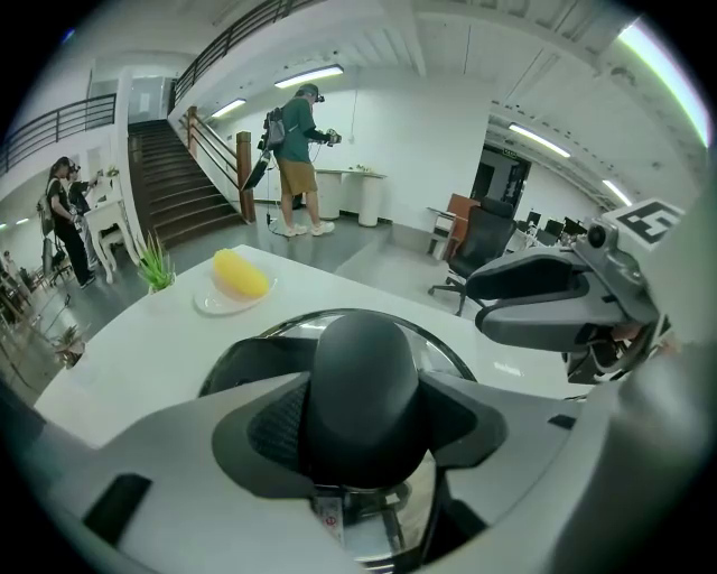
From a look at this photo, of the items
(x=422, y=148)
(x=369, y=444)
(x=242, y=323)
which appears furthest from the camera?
(x=422, y=148)

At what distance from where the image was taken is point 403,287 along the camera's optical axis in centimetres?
166.5

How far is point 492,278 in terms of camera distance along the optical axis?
0.125 m

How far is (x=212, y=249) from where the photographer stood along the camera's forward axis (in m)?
1.451

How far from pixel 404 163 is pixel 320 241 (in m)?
1.767

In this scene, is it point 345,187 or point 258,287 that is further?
point 345,187

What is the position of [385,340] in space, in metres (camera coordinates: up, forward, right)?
(-0.034, 0.108, 0.016)

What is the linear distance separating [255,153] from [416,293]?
437.9 cm

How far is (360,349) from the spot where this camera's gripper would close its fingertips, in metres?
0.019

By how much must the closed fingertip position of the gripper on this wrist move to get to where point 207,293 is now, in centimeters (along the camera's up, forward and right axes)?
(4.6, 13.3, -28.4)

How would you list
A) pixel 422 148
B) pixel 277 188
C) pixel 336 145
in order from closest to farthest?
pixel 422 148, pixel 336 145, pixel 277 188

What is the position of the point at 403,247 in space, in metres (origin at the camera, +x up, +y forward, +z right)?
(0.613, 2.404, 0.621)

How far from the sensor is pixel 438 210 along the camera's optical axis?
2310 mm

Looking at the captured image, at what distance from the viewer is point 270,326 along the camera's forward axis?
0.722 feet

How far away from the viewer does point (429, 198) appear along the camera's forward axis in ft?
7.495

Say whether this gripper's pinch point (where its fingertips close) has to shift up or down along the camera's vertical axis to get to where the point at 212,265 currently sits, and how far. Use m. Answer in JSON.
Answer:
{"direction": "up", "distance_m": 0.109}

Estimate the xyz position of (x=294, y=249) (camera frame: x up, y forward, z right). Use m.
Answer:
(0.405, 1.641, -0.689)

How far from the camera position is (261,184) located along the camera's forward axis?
3.182m

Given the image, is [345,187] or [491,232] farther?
[345,187]

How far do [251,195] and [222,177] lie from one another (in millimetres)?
2840

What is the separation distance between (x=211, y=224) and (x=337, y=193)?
1882mm

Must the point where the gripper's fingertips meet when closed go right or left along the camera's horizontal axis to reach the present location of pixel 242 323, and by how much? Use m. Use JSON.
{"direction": "left", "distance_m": 0.181}

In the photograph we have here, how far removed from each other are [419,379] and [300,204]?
3690mm

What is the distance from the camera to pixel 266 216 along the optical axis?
2.468 m

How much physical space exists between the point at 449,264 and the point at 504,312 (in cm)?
167.3

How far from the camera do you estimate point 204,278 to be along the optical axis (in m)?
0.273
